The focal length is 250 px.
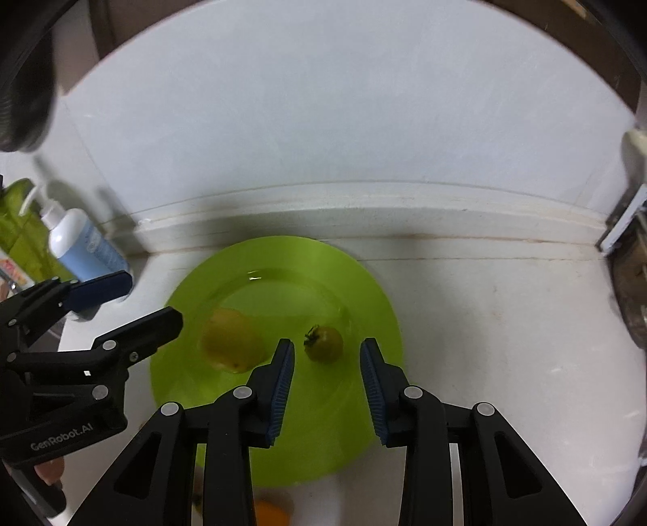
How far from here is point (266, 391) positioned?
0.079 meters

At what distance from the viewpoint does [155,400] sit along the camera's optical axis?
6.39 inches

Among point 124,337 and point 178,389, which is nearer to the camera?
point 124,337

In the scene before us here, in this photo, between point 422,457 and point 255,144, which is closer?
point 422,457

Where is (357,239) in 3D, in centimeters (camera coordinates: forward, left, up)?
(26.5, -3.3, 4.2)

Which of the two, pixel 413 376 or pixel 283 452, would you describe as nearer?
pixel 283 452

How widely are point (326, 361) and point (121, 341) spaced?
0.459 ft

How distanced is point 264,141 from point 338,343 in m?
0.175

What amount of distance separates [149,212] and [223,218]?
109 mm

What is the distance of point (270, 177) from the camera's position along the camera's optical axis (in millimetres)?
217

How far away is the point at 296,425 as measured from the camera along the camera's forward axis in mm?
165

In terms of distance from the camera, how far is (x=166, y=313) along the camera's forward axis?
0.364ft

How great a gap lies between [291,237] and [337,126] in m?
0.116

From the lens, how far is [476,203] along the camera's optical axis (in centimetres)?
22.2

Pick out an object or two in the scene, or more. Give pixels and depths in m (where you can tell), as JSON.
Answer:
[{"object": "large yellow fruit", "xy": [230, 344], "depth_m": 0.174}, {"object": "green plate", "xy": [364, 428], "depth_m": 0.151}, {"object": "blue-and-white pump bottle", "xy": [81, 242]}, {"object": "dark stem", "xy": [311, 336], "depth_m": 0.180}]

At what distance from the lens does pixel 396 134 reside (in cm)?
17.8

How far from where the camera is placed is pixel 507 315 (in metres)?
0.204

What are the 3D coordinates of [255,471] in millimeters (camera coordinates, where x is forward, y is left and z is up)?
(137, 52, -141)
